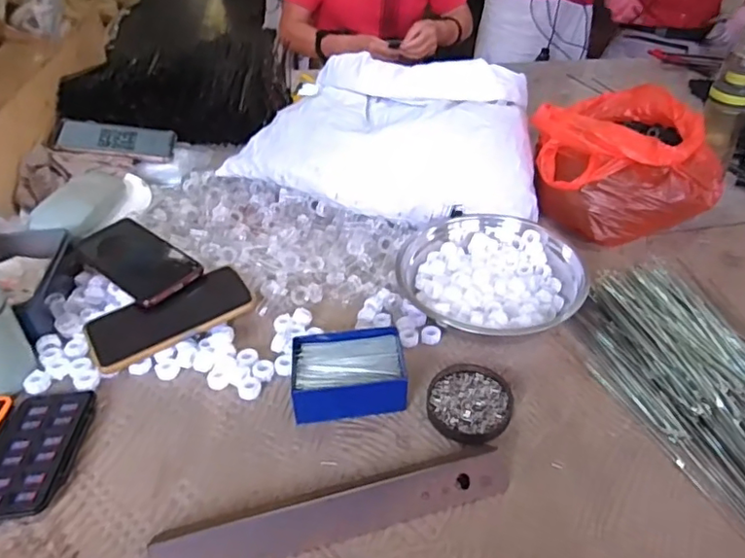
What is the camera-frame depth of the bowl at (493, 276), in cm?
68.7
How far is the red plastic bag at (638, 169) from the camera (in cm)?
87.7
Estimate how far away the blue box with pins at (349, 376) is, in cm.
57.3
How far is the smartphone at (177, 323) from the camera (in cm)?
61.3
